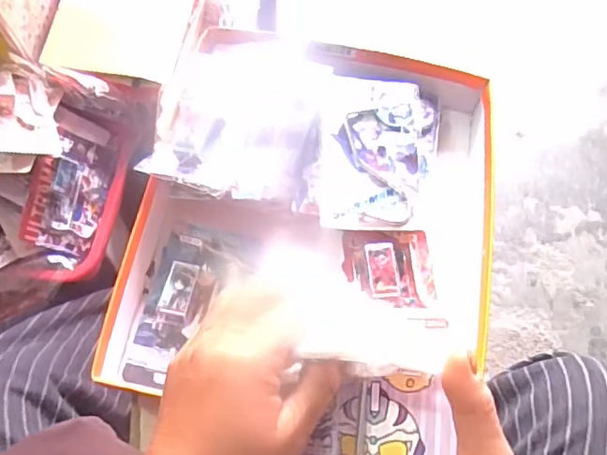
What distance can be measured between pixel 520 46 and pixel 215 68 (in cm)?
89.0

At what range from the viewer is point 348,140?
0.453 meters

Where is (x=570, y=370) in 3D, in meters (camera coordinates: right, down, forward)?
(0.217, 0.116, 0.454)

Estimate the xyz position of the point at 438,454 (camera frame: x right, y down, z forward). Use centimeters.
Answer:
(6.6, 11.1, 27.3)

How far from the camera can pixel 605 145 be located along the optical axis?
1.002 metres

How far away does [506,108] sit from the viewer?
1.024 m

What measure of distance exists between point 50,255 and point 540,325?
0.702m

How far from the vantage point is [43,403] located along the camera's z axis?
1.488ft

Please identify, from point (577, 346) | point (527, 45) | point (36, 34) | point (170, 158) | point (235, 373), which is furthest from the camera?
point (527, 45)

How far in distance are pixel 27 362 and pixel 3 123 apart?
238 mm

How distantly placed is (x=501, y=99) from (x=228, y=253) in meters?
0.776

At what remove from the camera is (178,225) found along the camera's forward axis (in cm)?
44.5

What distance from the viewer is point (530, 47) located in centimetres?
114.2

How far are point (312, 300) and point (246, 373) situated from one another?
186 mm

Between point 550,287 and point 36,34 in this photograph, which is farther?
point 550,287

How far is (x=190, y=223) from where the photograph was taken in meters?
0.447

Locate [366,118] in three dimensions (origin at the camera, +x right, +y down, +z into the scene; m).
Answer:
(0.052, -0.090, 0.462)

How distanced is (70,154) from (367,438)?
0.456 metres

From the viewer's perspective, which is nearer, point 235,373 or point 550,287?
point 235,373

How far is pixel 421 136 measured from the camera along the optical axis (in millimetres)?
471

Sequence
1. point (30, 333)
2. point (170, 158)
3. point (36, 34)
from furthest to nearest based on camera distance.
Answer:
point (36, 34) > point (30, 333) > point (170, 158)

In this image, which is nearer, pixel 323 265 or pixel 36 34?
pixel 323 265

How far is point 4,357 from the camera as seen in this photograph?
18.47 inches
